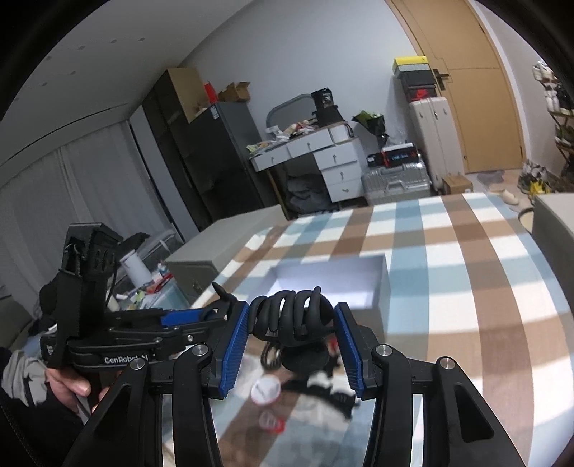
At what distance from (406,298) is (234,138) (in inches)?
82.82

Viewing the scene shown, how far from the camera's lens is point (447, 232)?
34.2 centimetres

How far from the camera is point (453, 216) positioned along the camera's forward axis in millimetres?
376

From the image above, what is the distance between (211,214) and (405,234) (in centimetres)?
260.7

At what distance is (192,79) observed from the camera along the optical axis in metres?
1.939

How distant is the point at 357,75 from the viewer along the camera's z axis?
149.0cm

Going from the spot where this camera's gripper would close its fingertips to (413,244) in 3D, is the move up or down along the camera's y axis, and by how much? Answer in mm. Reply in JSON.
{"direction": "up", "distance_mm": 46}

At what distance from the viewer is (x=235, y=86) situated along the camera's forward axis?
6.028 feet

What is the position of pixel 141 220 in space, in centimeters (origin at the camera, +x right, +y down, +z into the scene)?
(-237.1, -45.8, 286.0)

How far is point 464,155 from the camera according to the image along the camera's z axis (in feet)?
4.803

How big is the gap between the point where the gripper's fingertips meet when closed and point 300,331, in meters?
0.022

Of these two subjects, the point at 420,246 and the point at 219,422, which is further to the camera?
the point at 420,246

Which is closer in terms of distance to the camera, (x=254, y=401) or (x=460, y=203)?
(x=254, y=401)

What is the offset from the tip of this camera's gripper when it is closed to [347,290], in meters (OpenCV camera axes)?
(0.081, 0.025, 0.198)

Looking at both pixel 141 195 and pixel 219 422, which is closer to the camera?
pixel 219 422

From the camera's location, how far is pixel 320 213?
78.57 inches

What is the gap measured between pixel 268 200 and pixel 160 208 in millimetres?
1962

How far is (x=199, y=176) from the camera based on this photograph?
7.830ft

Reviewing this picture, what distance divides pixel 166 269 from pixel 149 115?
2.516 meters

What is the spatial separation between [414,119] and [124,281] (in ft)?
8.035

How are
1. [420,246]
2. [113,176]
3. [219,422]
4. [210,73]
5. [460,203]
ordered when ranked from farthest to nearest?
[113,176]
[210,73]
[460,203]
[420,246]
[219,422]

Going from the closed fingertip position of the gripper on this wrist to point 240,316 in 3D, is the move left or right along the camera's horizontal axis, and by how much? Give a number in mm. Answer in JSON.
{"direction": "left", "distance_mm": 26}

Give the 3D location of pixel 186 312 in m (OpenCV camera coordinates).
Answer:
(-0.110, 0.065, 0.203)

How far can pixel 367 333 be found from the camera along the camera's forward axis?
0.273 ft

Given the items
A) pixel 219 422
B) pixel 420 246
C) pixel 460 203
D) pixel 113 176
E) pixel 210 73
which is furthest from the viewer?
pixel 113 176

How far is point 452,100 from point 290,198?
6.192 feet

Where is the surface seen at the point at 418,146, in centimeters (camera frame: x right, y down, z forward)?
(100.9, -82.8, 143.7)
